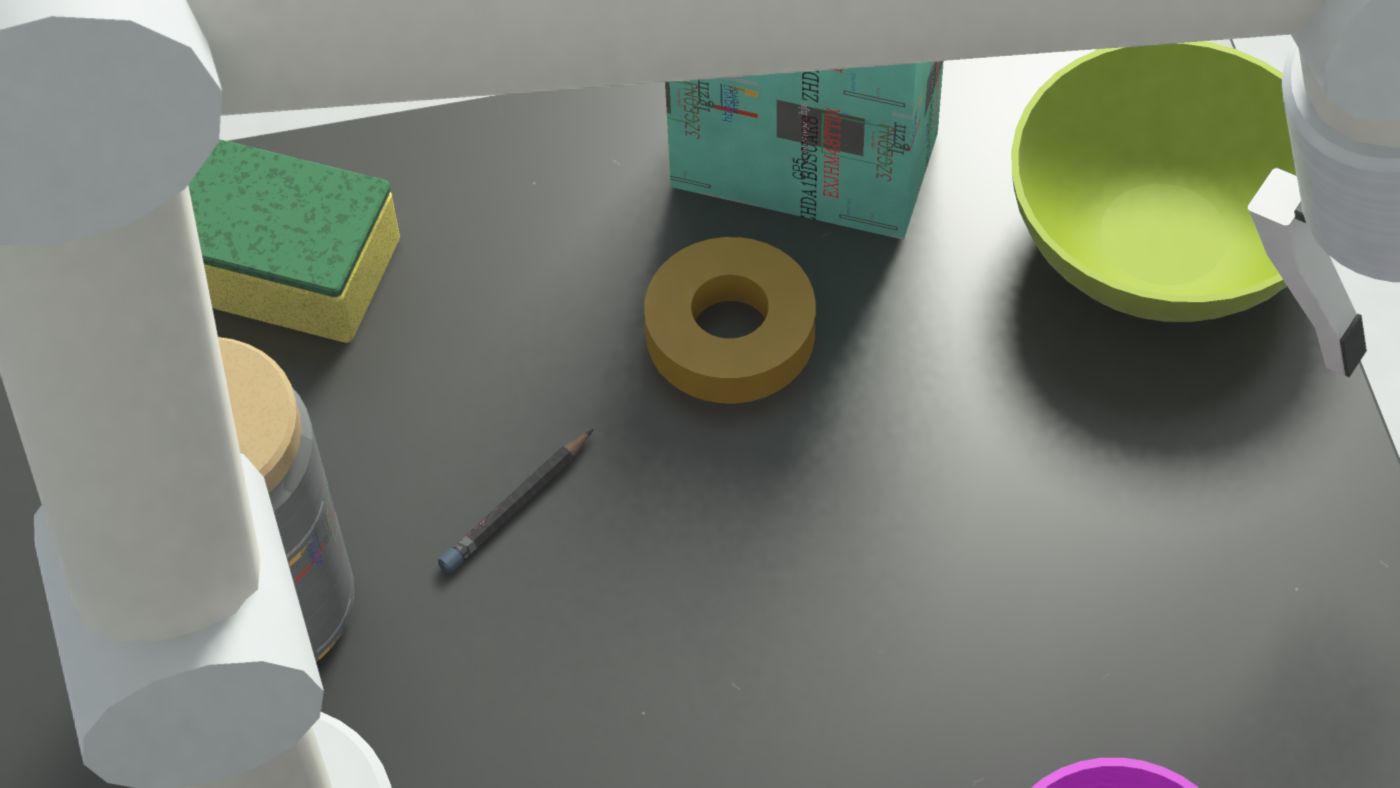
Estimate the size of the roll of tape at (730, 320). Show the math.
Real size ≈ 6.9 cm
Edges: (645, 320), (814, 320)
Size in the image = 814 - 645 = 169 px
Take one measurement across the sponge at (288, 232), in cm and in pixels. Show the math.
Real size ≈ 6.9 cm
Edges: (266, 321), (306, 161)
Size in the image = √((306 - 266)² + (321 - 161)²) = 165 px
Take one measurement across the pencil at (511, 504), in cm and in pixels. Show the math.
Real size ≈ 8.5 cm
Edges: (441, 568), (592, 431)
Size in the image = √((592 - 441)² + (568 - 431)²) = 204 px
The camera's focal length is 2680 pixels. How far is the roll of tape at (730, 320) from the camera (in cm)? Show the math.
Depth = focal length × real size / size in the image = 2680 × 6.9 / 169 = 109.4 cm
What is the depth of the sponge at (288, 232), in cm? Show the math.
Depth = focal length × real size / size in the image = 2680 × 6.9 / 165 = 112.1 cm
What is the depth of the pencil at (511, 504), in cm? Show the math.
Depth = focal length × real size / size in the image = 2680 × 8.5 / 204 = 111.7 cm
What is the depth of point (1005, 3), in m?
0.678
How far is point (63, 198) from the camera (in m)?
0.595
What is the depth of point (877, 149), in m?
1.092
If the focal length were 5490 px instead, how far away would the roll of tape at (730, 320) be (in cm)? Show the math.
Depth = focal length × real size / size in the image = 5490 × 6.9 / 169 = 224.1 cm
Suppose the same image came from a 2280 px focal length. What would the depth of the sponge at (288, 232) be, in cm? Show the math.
Depth = focal length × real size / size in the image = 2280 × 6.9 / 165 = 95.3 cm
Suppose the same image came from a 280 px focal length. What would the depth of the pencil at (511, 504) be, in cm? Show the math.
Depth = focal length × real size / size in the image = 280 × 8.5 / 204 = 11.7 cm
